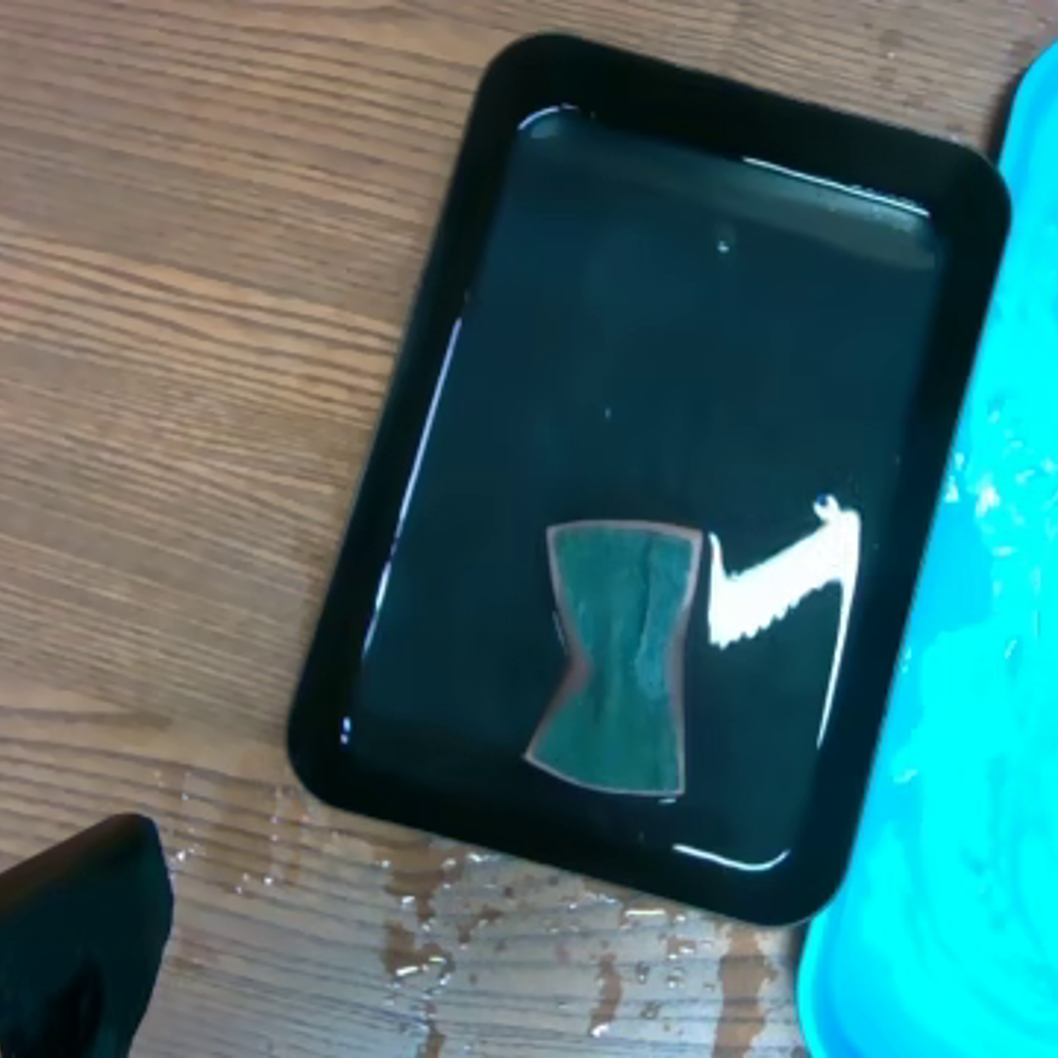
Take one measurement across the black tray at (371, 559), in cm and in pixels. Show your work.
Real size ≈ 18.9 cm
Edge pixels: (385, 402), (920, 552)
Apparent size = sqrt((920 - 385)^2 + (552 - 402)^2) = 556 px
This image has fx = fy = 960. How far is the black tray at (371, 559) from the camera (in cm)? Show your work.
Distance = focal length * real size / apparent size = 960 * 18.9 / 556 = 32.6 cm
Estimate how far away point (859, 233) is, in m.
0.356
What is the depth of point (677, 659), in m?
0.325
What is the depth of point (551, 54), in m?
0.328
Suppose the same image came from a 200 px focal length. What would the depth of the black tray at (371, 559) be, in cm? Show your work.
Distance = focal length * real size / apparent size = 200 * 18.9 / 556 = 6.8 cm
